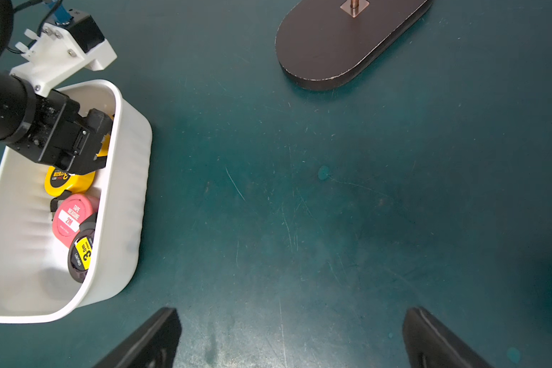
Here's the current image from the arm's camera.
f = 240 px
Please estimate the fingertips' distance from the yellow tape measure seen at 63,184. I need it in cm. Tell me briefly.
Roughly 36.6 cm.
Please estimate the fingertips' distance from the black tape measure seen at 82,254. I need it in cm. Tell me briefly.
Roughly 28.2 cm.
Please estimate the fingertips' distance from the pink tape measure seen at 70,220. I need it in cm. Tell me briefly.
Roughly 33.4 cm.
